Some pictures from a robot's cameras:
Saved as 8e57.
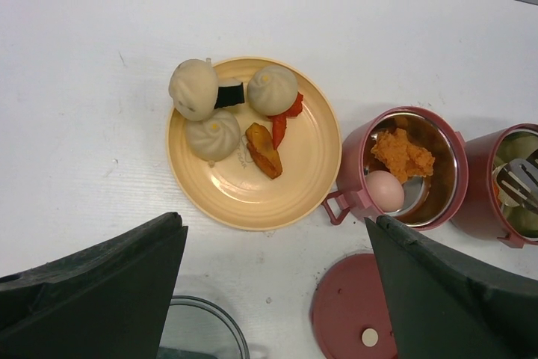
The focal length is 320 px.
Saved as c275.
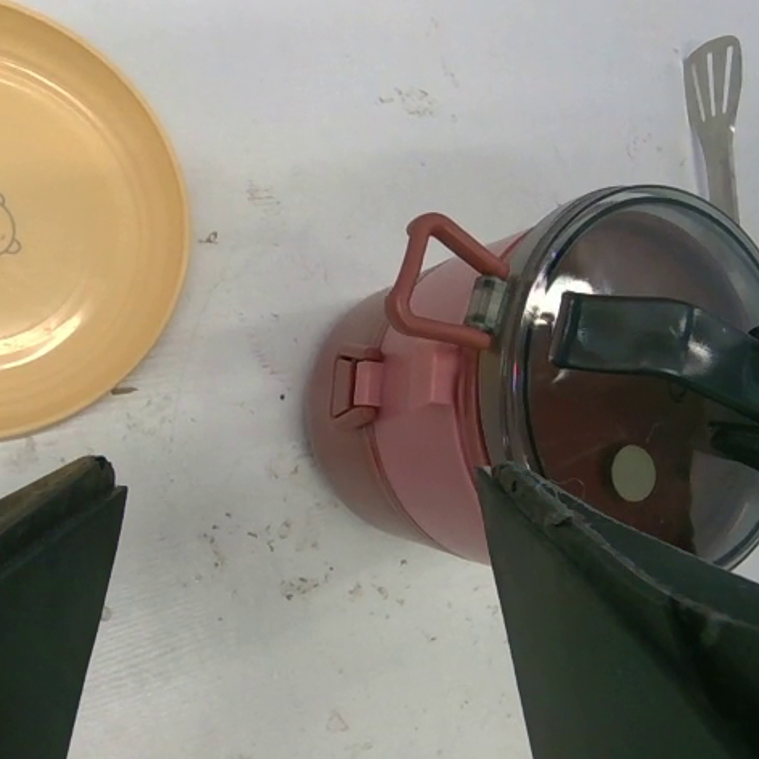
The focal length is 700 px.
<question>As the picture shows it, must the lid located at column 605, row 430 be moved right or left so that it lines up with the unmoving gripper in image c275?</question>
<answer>left</answer>
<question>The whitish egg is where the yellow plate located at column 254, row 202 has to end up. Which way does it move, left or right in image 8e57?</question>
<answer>right</answer>
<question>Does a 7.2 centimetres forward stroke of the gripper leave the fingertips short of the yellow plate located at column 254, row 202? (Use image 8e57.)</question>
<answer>yes</answer>
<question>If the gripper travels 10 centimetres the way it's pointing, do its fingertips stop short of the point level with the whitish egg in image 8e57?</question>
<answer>yes</answer>
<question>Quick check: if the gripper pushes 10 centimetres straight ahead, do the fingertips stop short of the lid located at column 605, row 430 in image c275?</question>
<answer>no</answer>
